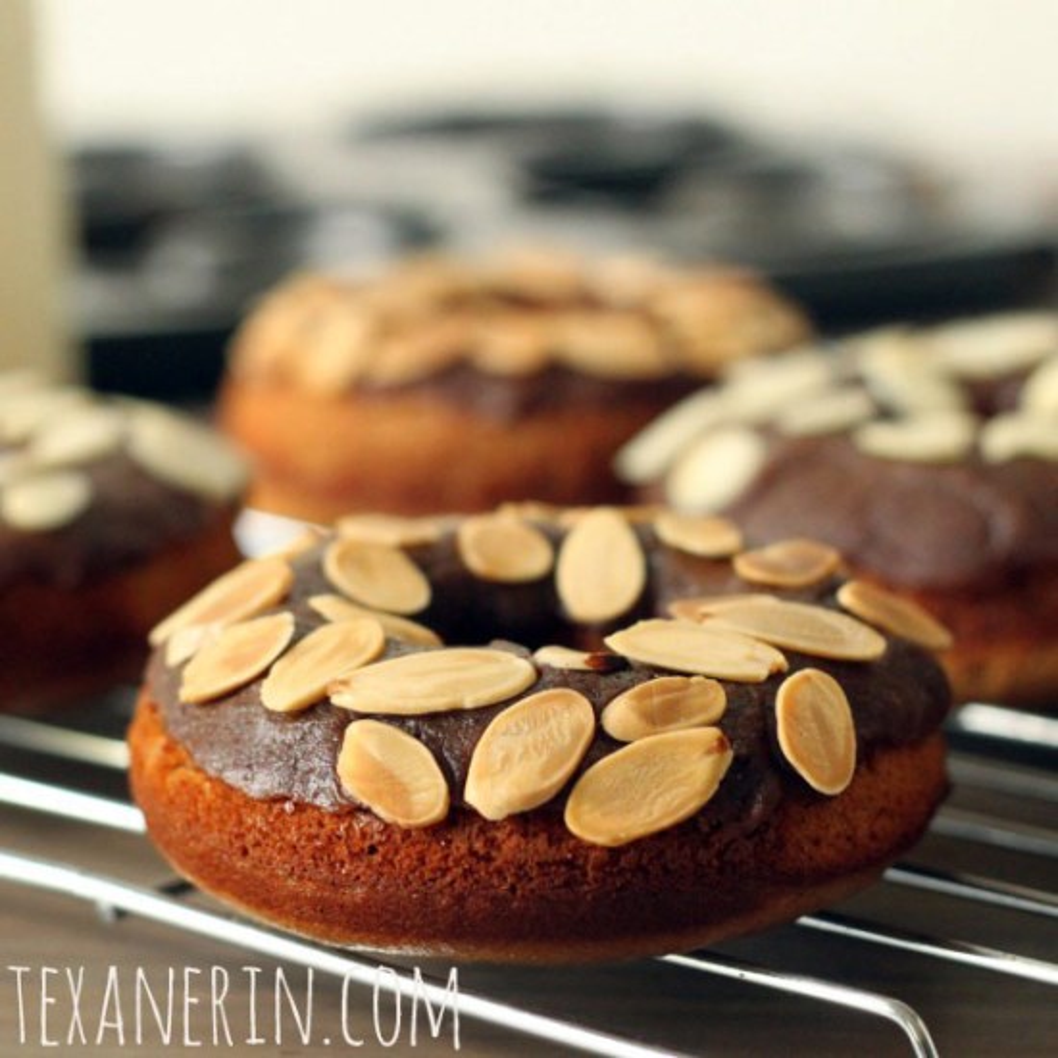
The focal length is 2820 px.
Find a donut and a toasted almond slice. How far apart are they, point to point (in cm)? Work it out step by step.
Donut: pixel (539, 737), depth ≈ 26.6 cm
Toasted almond slice: pixel (435, 681), depth ≈ 27.3 cm
Offset across the image ≈ 1.1 cm
Depth offset = 27.3 − 26.6 = 0.7 cm
Straight-line distance = √(offset across the image² + depth offset²) = √(1.1² + 0.7²) = 1.3 cm
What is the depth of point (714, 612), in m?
0.290
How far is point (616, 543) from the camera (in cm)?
31.2
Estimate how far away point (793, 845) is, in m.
0.270
